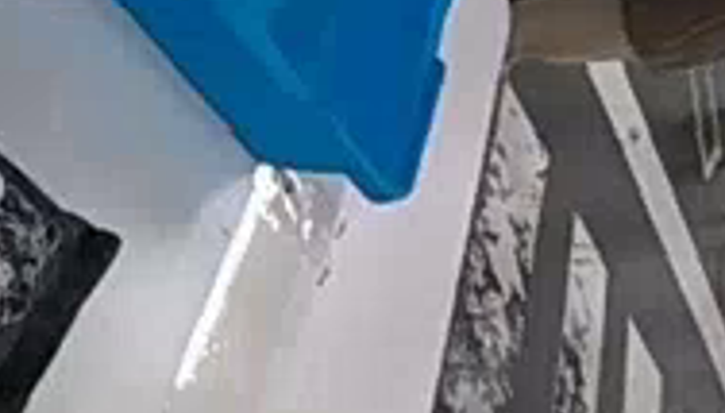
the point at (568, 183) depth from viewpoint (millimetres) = 3326
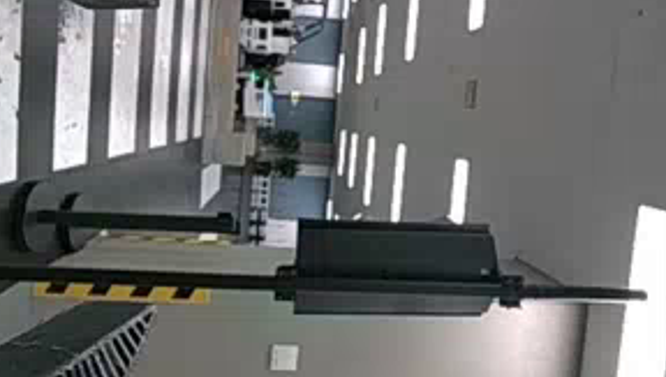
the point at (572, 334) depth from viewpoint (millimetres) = 2571
